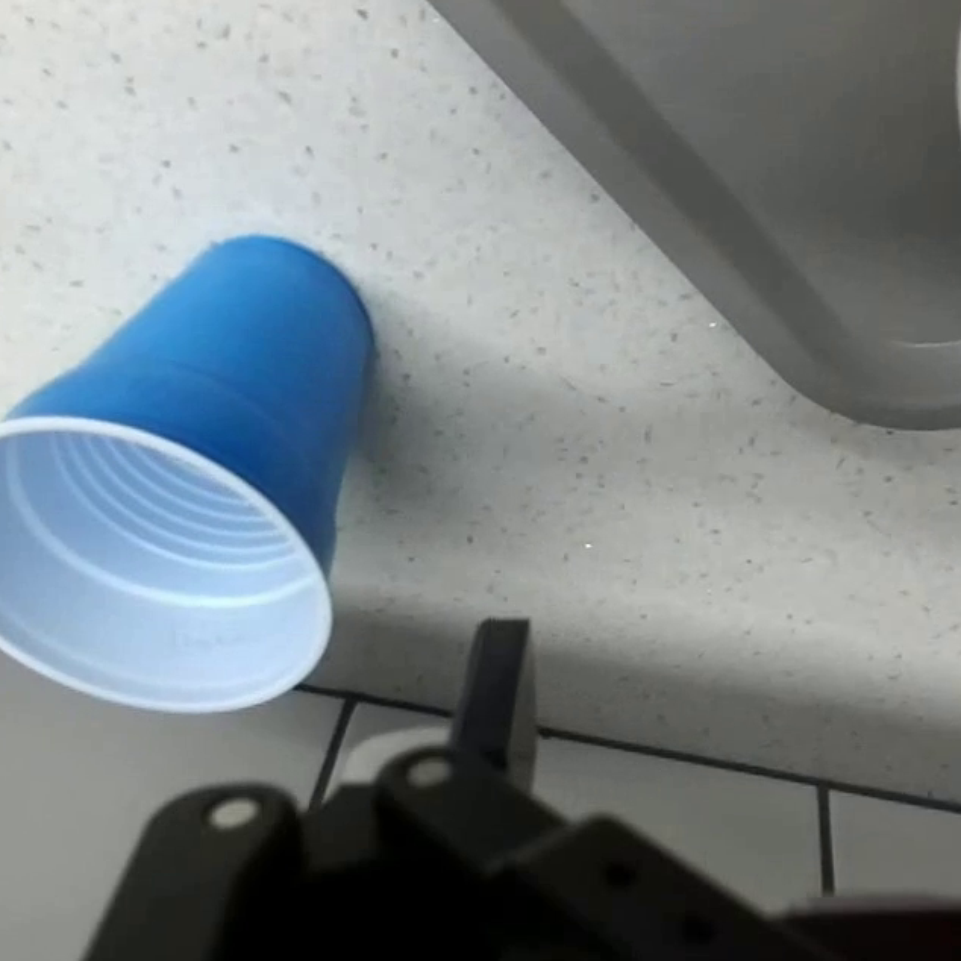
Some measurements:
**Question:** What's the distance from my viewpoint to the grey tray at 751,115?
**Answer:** ~28.6 centimeters

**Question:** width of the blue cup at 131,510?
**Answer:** ~11.7 centimeters

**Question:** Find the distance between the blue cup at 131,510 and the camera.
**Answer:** ~30.6 centimeters

